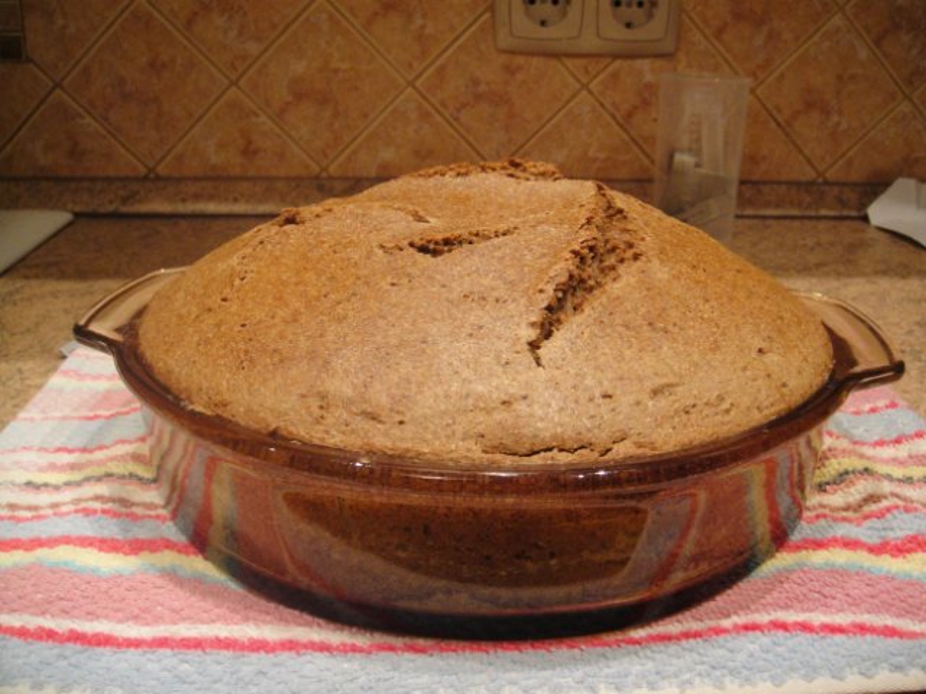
The cracked bread crust located at (486, 324) is at a depth of 16.7 inches.
The brown glass baking dish located at (481, 512) is at a depth of 15.3 inches.
The spot at (643, 438) is at a depth of 15.9 inches.
The glass dish handle located at (119, 310) is at a depth of 20.3 inches.
The spot at (839, 360) is at a depth of 18.5 inches.
